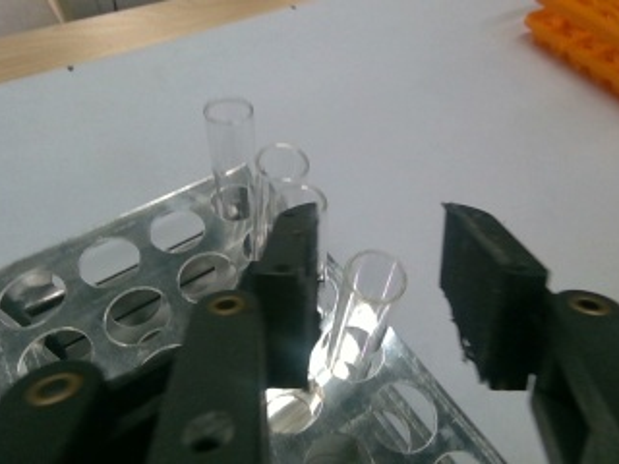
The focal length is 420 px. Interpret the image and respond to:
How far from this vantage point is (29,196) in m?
0.245

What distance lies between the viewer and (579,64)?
1.163ft

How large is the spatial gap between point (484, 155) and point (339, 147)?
0.338ft

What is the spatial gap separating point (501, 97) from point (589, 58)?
0.091 metres

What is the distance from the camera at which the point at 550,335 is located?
68 mm

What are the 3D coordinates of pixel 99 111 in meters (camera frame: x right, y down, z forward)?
(-0.141, -0.082, 0.292)

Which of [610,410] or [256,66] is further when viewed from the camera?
[256,66]

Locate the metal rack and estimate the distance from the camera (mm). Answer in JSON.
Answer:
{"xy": [122, 310], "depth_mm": 130}

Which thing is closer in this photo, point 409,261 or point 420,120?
point 409,261

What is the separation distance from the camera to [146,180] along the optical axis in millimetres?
257

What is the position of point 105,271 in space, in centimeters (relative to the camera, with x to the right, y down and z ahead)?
(-6.6, 1.3, 13.9)

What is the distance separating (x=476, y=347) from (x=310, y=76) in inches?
11.40

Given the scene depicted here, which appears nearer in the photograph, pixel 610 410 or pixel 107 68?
pixel 610 410

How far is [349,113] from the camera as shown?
30.5 centimetres

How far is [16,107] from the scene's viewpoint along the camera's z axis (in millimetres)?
290

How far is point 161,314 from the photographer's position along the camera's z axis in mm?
130

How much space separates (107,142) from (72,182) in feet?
0.123

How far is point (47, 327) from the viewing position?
0.126 meters
